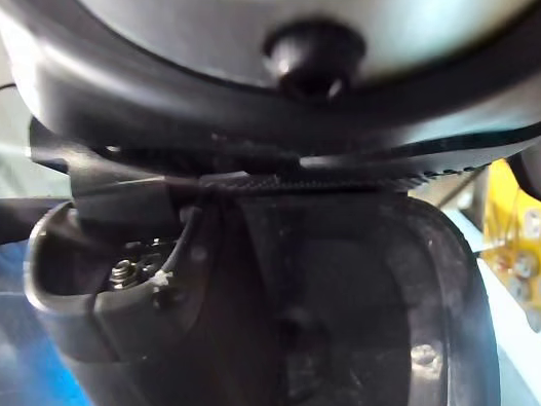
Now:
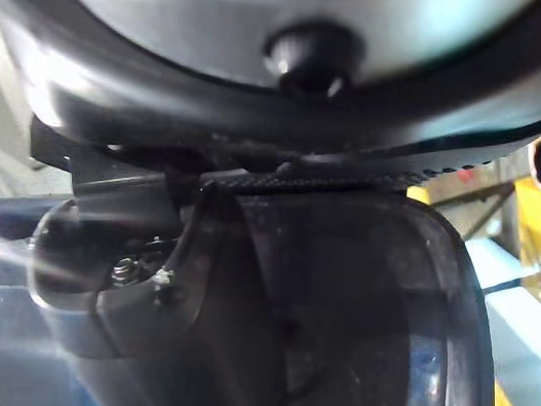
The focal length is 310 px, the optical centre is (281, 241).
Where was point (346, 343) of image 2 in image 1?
moved
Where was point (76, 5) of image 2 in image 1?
on the gripper
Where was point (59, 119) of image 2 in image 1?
on the gripper
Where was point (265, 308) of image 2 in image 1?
on the gripper
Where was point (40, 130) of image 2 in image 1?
on the gripper
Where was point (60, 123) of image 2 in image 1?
on the gripper
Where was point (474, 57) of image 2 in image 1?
on the gripper
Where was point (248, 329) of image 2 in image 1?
on the gripper
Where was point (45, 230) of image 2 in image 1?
on the gripper
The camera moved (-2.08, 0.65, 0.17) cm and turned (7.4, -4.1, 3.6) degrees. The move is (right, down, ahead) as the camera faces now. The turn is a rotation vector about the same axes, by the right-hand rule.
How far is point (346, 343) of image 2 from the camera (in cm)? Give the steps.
Match in image 1: it moved, so can't triangulate
Estimated depth: about 9.4 cm
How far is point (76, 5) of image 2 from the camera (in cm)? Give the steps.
Match in image 1: it moves with the camera, so can't triangulate
Estimated depth: about 4.5 cm
